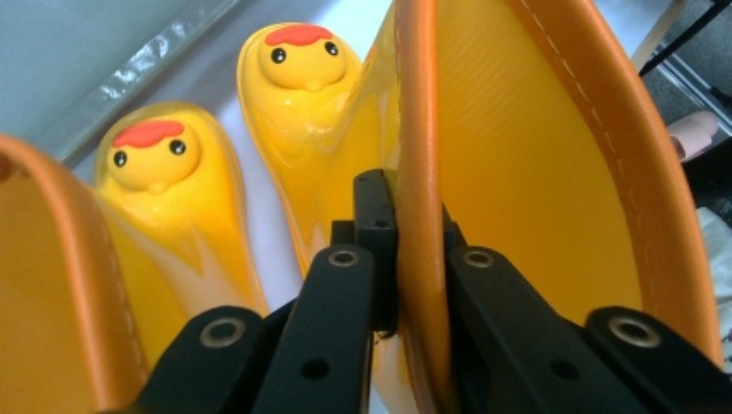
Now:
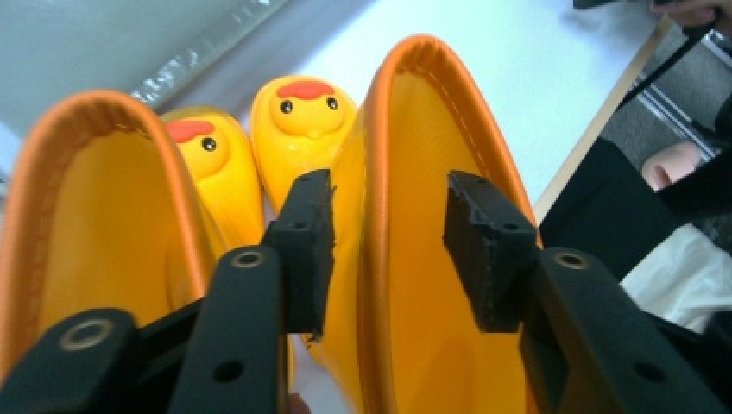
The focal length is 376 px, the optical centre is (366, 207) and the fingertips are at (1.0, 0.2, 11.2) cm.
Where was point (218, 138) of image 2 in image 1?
[188, 140]
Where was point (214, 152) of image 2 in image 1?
[184, 156]
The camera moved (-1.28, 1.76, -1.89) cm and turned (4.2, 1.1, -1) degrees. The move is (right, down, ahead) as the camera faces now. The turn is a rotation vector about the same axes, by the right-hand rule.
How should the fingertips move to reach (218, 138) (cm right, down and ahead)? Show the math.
In image 1: (188, 140)
Lens distortion: small
Without the rotation = (188, 140) rotated by (-4.2, -1.1, 1) degrees = (182, 164)
Disparity in x = 182 - 218 = -36 px
Pixels from centre = 182 - 366 = -184 px
Depth = (focal length × move right - pixels from centre × move ahead) / disparity = (376 × (-1.28) - (-184) × (-1.89)) / (-36) = (-481.28 - 347.76) / (-36) = -829.04 / (-36) = 23.0 cm
Right of the camera = (x - centre x) × depth / focal length = (218 - 366) × 23.0 / 376 = -9.1 cm
Down from the camera = (y - centre y) × depth / focal length = (138 - 207) × 23.0 / 376 = -4.2 cm
Offset = (right, down, depth) - fingertips = (-9.1, -4.2, 23.0) - (1.0, 0.2, 11.2) = (-10.1, -4.4, 11.8) cm
Between the fingers? no
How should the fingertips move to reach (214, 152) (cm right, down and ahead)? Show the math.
In image 1: (184, 156)
Lens distortion: small
Without the rotation = (184, 156) rotated by (-4.2, -1.1, 1) degrees = (177, 180)
Disparity in x = 177 - 214 = -37 px
Pixels from centre = 177 - 366 = -189 px
Depth = (focal length × move right - pixels from centre × move ahead) / disparity = (376 × (-1.28) - (-189) × (-1.89)) / (-37) = (-481.28 - 357.21) / (-37) = -838.49 / (-37) = 22.7 cm
Right of the camera = (x - centre x) × depth / focal length = (214 - 366) × 22.7 / 376 = -9.2 cm
Down from the camera = (y - centre y) × depth / focal length = (152 - 207) × 22.7 / 376 = -3.3 cm
Offset = (right, down, depth) - fingertips = (-9.2, -3.3, 22.7) - (1.0, 0.2, 11.2) = (-10.2, -3.5, 11.5) cm
Between the fingers? no
